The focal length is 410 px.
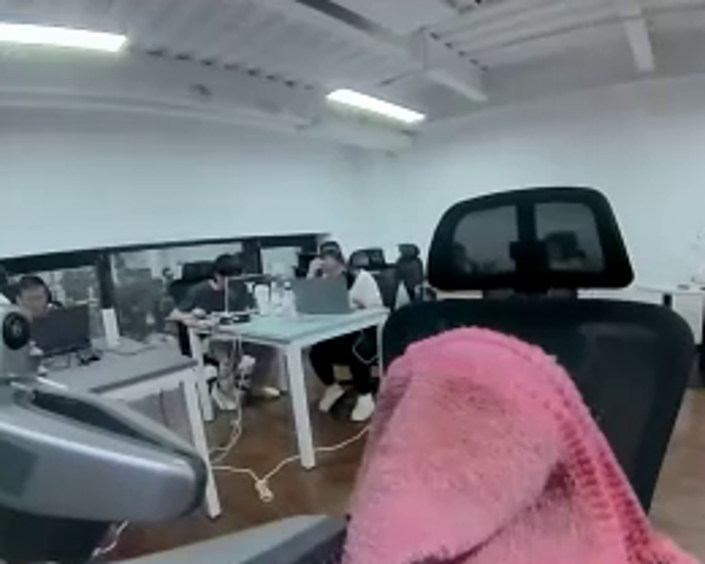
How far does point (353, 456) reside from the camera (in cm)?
211.5

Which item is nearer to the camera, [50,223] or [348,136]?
[50,223]

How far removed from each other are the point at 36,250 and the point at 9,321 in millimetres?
3516

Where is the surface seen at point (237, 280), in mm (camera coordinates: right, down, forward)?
(-760, -15, 2658)

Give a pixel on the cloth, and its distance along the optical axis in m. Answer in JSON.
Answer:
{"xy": [459, 502], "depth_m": 0.088}

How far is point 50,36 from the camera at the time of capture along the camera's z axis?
164.7cm

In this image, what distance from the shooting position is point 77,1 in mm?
2131

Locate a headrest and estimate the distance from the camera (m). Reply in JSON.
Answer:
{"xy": [527, 237], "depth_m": 0.648}

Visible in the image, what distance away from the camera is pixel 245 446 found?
2341 mm

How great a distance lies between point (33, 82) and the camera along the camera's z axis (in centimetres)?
226.0

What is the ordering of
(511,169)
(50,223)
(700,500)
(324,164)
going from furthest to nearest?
1. (324,164)
2. (511,169)
3. (50,223)
4. (700,500)

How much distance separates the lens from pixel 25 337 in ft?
0.500

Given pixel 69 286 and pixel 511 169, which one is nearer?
pixel 69 286

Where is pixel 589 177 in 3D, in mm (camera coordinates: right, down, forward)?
(2198, -1013, 3465)

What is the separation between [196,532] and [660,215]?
4.077 m

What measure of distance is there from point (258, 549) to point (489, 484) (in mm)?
56

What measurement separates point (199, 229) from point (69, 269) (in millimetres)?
1226

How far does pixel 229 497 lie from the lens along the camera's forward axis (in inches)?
70.48

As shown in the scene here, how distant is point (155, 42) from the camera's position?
2.880 meters
